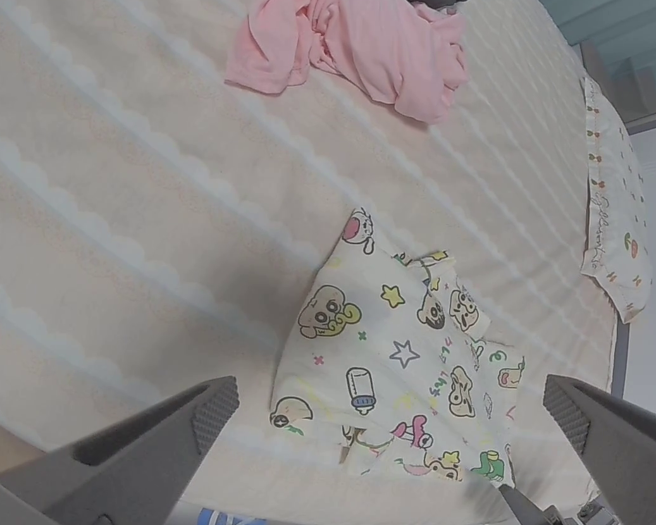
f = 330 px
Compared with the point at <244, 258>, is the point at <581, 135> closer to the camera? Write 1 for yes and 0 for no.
0
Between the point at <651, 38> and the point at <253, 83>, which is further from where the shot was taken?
The point at <651, 38>
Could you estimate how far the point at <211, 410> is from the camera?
Approx. 8.8 centimeters
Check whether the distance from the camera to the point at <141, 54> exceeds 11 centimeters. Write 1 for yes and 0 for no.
1
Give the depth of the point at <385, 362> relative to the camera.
Approx. 26.4 centimeters
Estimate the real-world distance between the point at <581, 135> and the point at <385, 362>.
Approx. 91.3 centimeters
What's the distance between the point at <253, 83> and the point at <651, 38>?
Approx. 179.8 centimeters
